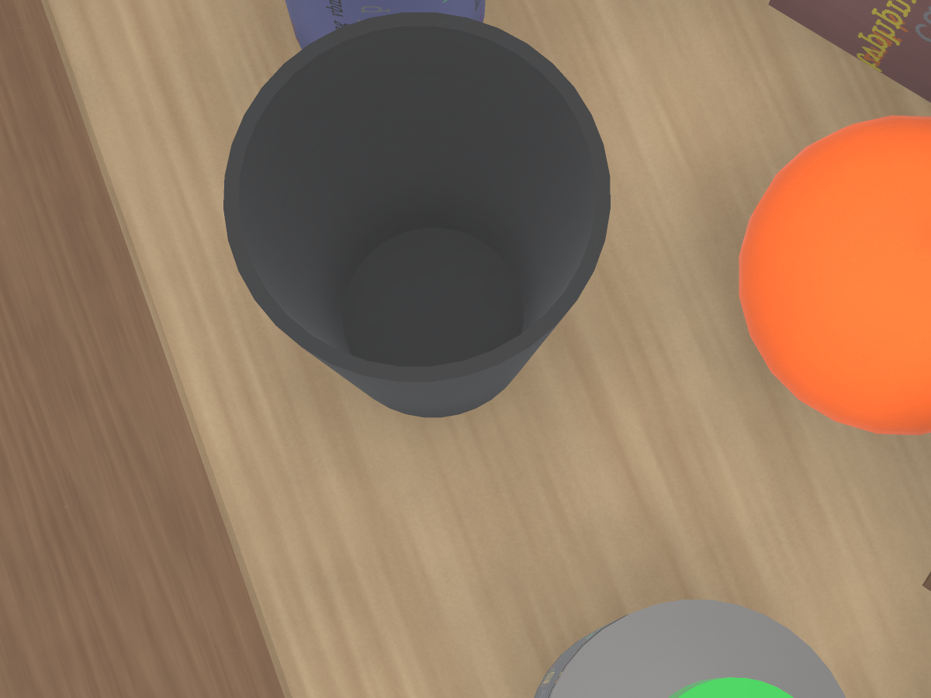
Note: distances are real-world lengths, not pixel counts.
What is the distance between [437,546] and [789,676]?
0.135 meters

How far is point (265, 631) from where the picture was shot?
0.390m

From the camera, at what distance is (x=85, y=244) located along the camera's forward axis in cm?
128.9

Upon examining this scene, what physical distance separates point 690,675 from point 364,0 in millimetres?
175

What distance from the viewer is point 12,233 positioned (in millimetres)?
1292

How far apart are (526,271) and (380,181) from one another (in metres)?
0.044

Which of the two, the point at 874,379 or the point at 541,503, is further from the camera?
the point at 541,503

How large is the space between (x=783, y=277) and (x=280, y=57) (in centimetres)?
15.6

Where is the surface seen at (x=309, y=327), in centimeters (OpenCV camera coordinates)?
(-3.4, -0.5, 33.1)

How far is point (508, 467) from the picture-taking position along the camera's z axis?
1.302 feet

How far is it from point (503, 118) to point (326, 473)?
0.112 m

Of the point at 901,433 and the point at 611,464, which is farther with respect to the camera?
the point at 611,464

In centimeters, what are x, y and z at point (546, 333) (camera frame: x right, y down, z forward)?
(1.6, -0.3, 29.6)

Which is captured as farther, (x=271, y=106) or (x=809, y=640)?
(x=809, y=640)

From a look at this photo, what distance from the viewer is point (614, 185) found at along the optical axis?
1.355 feet

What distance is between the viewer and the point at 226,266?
409 mm

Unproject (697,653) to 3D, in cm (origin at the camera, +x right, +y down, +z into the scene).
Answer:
(4.1, 5.4, 27.3)

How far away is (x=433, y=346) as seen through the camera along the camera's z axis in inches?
15.74

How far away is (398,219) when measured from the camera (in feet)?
1.304

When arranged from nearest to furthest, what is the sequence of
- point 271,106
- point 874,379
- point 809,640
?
point 271,106, point 874,379, point 809,640

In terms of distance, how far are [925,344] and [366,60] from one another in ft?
0.446

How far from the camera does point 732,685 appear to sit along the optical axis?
247 mm

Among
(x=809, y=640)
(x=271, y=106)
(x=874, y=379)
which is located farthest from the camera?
(x=809, y=640)
